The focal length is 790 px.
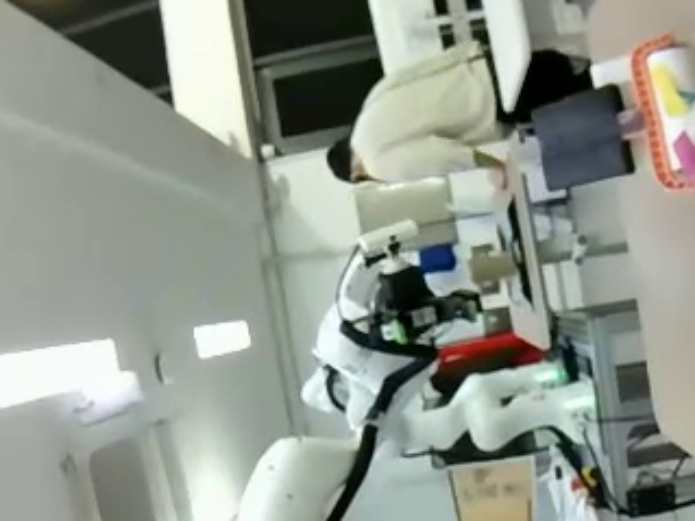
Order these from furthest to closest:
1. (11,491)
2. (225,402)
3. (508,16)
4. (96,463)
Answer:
(225,402) > (96,463) > (11,491) > (508,16)

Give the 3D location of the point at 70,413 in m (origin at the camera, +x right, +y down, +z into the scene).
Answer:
(-1.053, 0.553, 2.859)

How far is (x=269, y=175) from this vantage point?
247.50 inches

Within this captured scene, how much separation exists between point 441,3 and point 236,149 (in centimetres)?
187.0

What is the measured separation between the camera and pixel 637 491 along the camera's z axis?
2.24 meters

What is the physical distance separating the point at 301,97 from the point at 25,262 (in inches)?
151.63

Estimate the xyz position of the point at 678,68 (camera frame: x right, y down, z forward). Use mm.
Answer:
(278, -171, 630)

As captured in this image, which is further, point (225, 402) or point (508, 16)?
point (225, 402)

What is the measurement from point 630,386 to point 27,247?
2147 mm

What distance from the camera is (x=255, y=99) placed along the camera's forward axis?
246.05 inches

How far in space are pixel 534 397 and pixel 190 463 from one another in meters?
2.11

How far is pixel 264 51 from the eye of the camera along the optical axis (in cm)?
632.4

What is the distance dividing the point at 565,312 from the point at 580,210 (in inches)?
64.28

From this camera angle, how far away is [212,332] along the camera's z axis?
4609 millimetres

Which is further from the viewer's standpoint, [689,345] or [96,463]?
[96,463]

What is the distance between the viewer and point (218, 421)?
4412mm

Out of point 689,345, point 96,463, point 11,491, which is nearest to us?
point 689,345

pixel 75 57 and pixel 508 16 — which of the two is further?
pixel 75 57

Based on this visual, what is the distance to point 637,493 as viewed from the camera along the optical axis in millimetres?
2240

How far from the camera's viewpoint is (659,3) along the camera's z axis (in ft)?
2.46

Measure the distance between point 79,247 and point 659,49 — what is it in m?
2.92

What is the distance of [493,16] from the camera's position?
2.02 meters

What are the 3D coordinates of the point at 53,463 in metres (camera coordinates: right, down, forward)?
(-1.055, 0.693, 2.642)
